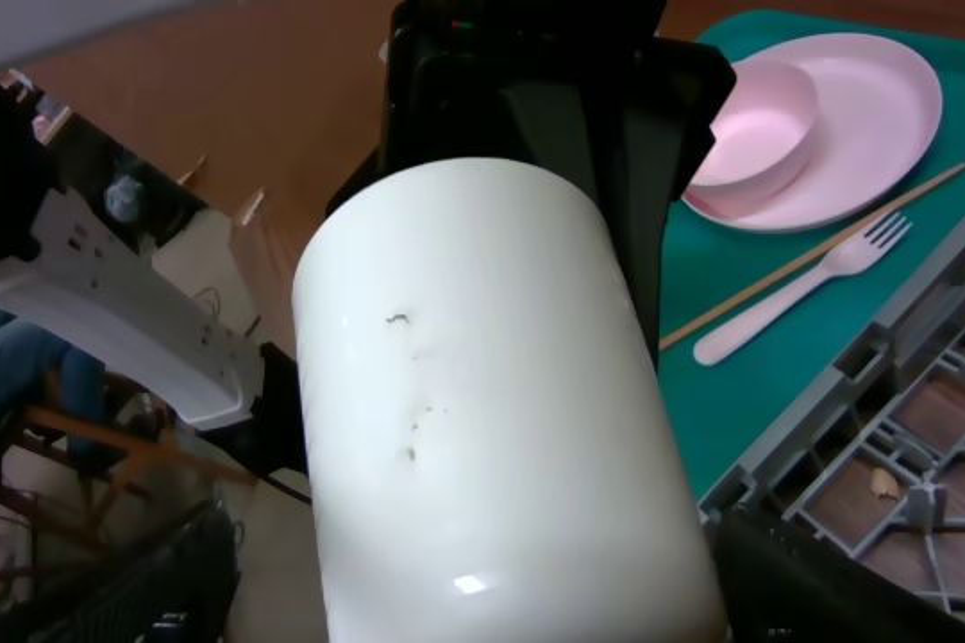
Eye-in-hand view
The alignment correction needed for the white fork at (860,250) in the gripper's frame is 0.257 m right and 0.048 m down.
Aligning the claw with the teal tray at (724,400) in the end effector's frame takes 0.170 m right and 0.146 m down.
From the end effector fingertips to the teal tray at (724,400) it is 0.349 m.
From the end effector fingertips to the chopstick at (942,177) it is 0.444 m.
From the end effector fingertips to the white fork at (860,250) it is 0.399 m.
